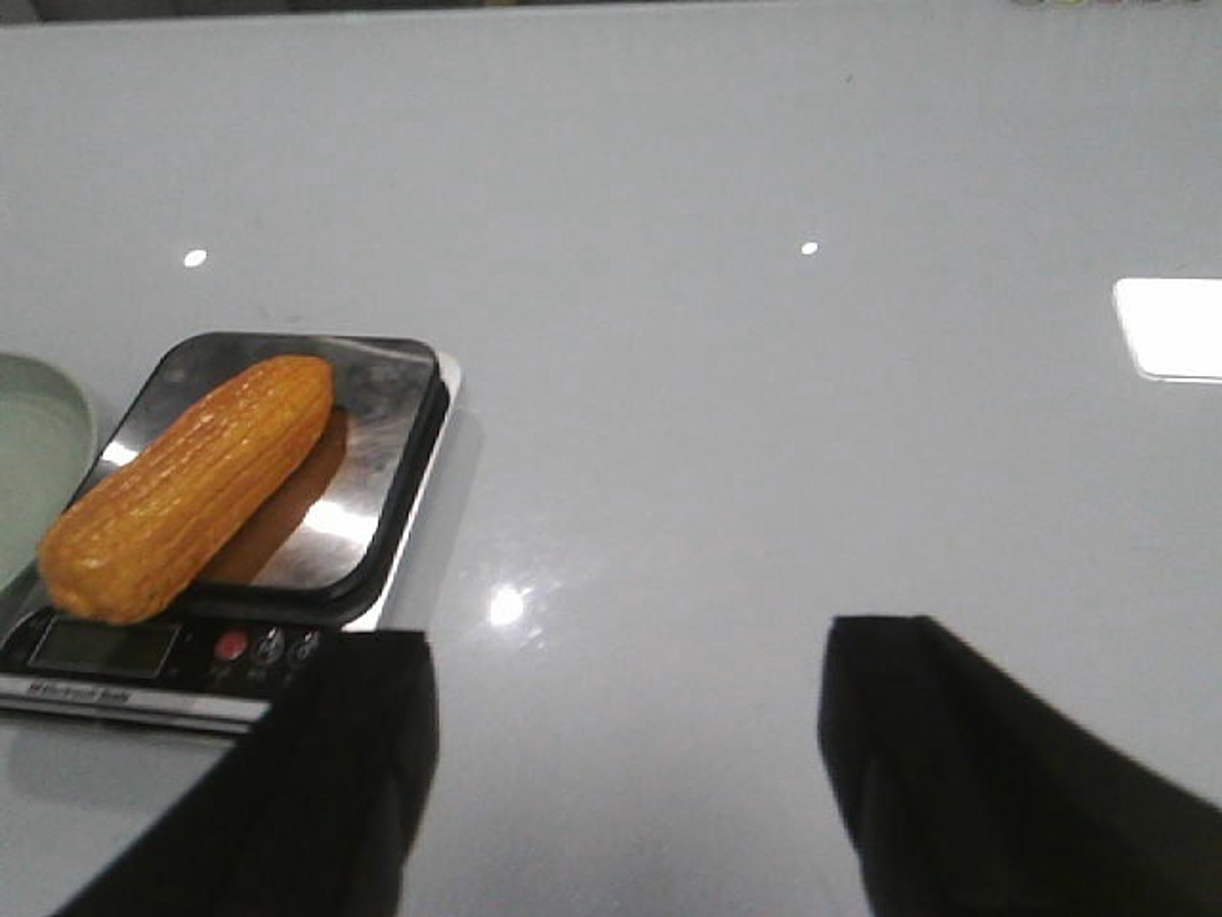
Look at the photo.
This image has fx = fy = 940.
longest dimension the corn @ [128, 545]
13.4 cm
I'm curious how wide the corn @ [128, 545] is.
4.5 cm
